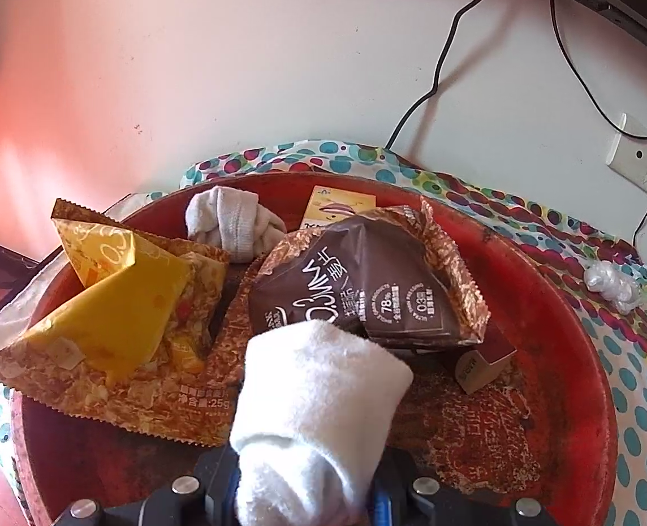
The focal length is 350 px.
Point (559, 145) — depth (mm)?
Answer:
about 363 mm
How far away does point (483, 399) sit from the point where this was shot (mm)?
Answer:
about 172 mm
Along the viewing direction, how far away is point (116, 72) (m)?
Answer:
about 0.482 m
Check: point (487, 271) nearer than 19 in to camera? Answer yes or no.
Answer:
yes
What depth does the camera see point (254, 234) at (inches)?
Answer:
about 8.5 in
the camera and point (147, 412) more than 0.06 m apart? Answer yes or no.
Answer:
yes
